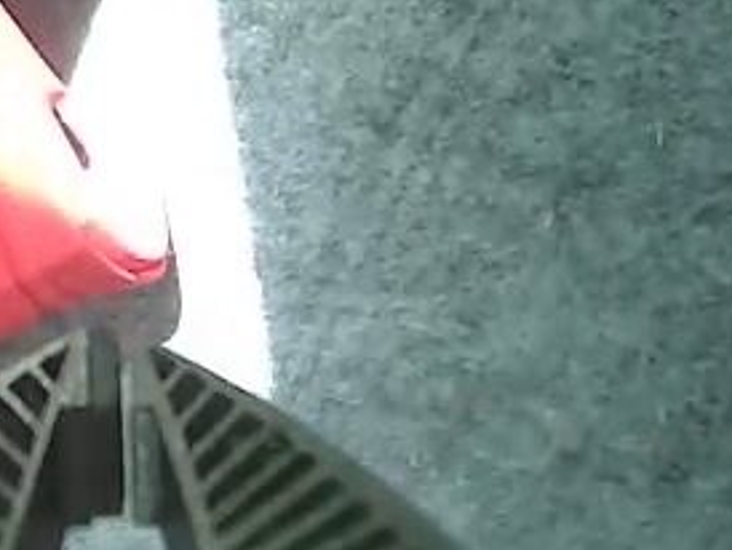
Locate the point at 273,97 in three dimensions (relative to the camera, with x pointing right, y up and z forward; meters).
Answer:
(-0.019, 0.038, 0.257)

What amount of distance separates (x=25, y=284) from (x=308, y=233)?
6.6cm

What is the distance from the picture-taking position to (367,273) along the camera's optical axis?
0.264 meters

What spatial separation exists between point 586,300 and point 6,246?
0.124 m

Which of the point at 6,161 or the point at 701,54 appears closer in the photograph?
the point at 6,161

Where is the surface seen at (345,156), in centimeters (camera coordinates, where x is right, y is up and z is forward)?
(-0.4, 2.5, 26.0)

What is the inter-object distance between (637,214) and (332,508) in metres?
0.175

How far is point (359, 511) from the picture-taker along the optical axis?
105 mm

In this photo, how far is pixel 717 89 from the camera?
0.869 feet

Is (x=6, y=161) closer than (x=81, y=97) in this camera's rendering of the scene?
Yes

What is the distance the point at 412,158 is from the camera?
10.29 inches

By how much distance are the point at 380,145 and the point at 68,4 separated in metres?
0.074

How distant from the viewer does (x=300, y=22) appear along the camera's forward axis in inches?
10.04

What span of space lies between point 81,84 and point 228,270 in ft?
0.170

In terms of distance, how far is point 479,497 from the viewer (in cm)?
27.3

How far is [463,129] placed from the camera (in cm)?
26.1

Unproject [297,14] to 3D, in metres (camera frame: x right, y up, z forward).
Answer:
(-0.014, 0.056, 0.255)

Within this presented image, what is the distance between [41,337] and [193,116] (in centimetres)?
5.9

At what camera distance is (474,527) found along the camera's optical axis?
273 mm

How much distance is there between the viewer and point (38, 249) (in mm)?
217
